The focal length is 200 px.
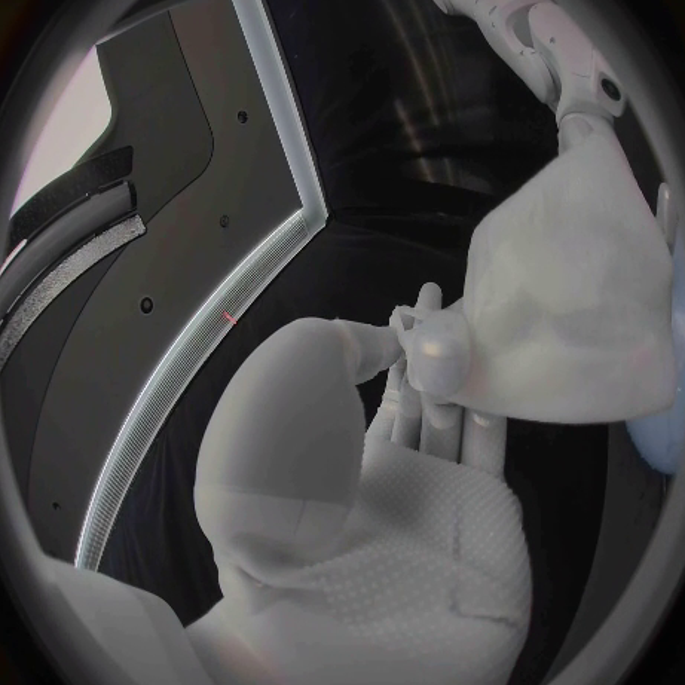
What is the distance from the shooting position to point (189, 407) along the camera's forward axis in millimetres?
968

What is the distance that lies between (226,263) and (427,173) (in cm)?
126.8

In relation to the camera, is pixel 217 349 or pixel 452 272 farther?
pixel 217 349

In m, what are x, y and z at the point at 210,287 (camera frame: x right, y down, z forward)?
(-0.795, -0.266, 1.046)

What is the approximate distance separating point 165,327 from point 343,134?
1459 mm

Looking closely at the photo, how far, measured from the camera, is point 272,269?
4.363 ft

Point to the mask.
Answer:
(571, 306)

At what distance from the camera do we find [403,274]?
3.162 feet

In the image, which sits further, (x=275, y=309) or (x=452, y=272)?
(x=275, y=309)

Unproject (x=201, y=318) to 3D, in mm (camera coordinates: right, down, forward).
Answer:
(-855, -118, 1047)

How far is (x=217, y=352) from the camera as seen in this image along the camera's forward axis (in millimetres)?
1133

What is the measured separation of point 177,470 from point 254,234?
1208 millimetres

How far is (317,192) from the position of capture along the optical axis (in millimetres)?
1413

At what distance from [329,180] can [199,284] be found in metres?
1.11

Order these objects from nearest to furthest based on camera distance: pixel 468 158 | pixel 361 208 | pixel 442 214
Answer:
1. pixel 468 158
2. pixel 442 214
3. pixel 361 208

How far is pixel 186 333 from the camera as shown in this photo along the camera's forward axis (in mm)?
994

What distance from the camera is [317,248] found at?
137.1 centimetres

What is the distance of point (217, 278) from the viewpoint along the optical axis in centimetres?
106.7
